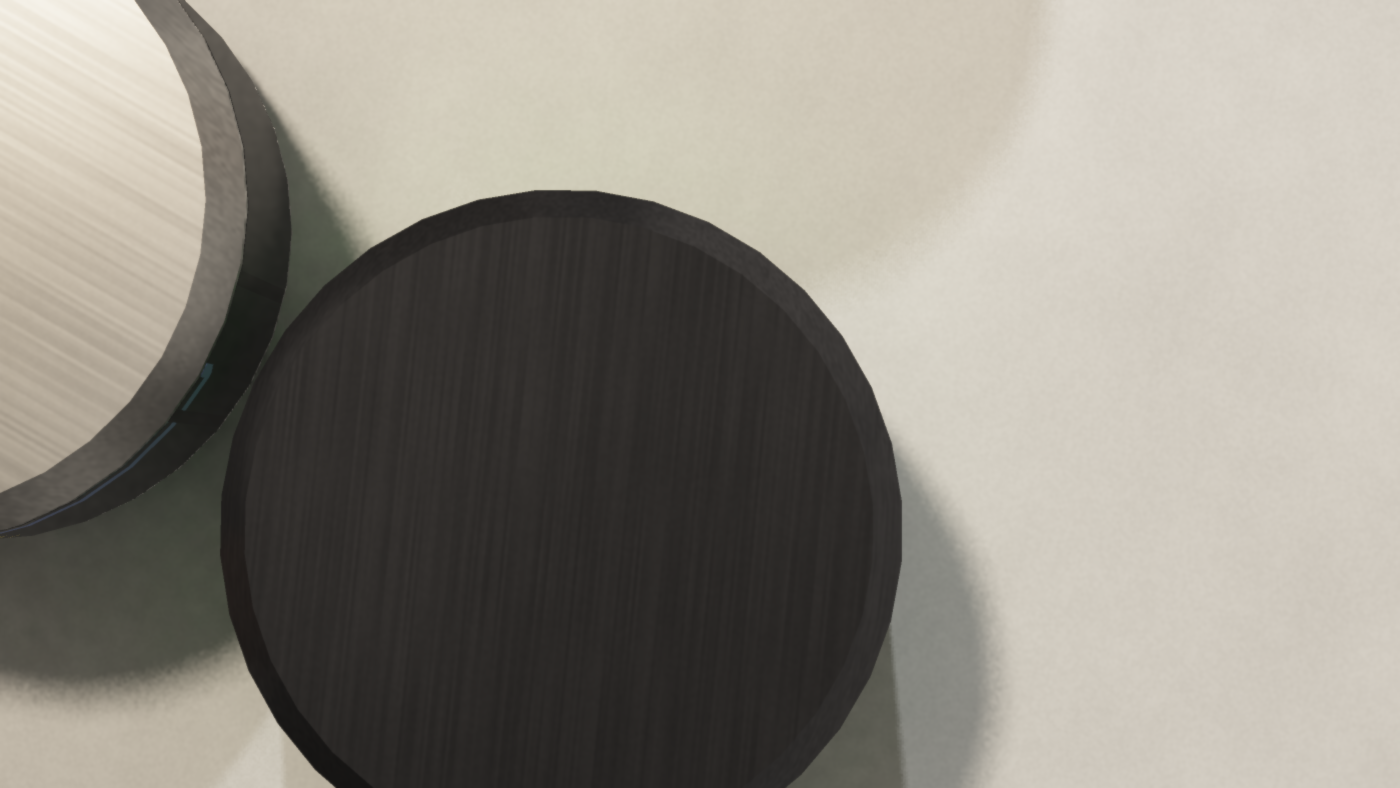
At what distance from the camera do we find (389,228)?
0.874ft

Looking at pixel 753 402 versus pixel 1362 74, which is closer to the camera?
pixel 753 402

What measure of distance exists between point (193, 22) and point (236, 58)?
2.5 cm

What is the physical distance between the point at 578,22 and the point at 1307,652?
5.36 inches

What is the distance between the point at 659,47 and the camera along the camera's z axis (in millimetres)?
268

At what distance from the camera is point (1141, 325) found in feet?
0.872

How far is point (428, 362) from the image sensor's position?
23.0cm

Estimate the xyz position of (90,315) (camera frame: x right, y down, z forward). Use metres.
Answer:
(-0.075, -0.010, 0.230)

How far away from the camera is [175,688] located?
0.263m

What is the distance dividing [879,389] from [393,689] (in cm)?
8.1

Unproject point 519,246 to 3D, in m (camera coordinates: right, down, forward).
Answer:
(-0.022, -0.018, 0.231)

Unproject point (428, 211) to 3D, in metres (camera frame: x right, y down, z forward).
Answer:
(-0.039, -0.026, 0.266)

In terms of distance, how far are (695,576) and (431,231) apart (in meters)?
0.054

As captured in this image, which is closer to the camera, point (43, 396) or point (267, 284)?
point (43, 396)

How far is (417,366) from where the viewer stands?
9.07 inches

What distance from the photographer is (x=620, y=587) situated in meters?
0.229

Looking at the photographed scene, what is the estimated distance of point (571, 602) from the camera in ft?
0.751

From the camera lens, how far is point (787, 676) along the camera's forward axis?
22.9 centimetres

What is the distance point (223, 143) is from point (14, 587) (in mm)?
76

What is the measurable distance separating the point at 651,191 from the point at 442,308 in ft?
0.155
